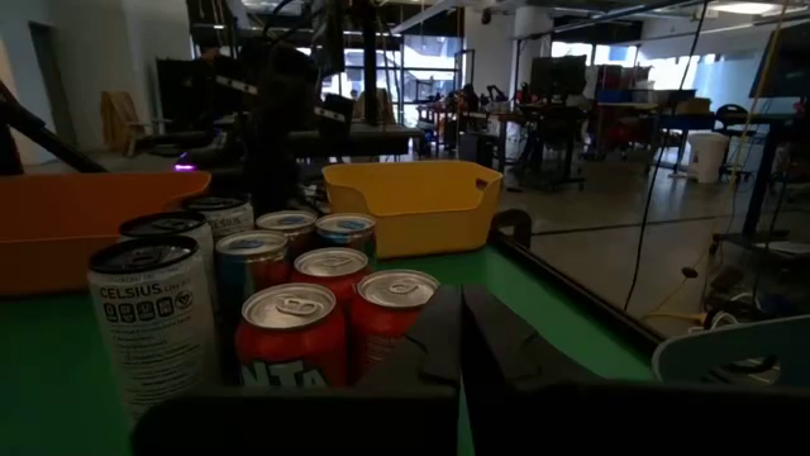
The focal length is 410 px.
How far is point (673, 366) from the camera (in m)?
0.223
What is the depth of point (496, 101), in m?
5.346
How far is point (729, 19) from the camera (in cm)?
485.2
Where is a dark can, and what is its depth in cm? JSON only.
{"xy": [156, 332], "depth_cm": 22.4}
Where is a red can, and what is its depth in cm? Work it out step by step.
Location: (291, 351)
Endpoints: (236, 335), (346, 335)
Apparent size = 346 − 236 = 110 px
Actual size ≈ 6.1 cm
Depth = focal length × actual size / apparent size = 410 × 6.1 / 110 = 22.7 cm
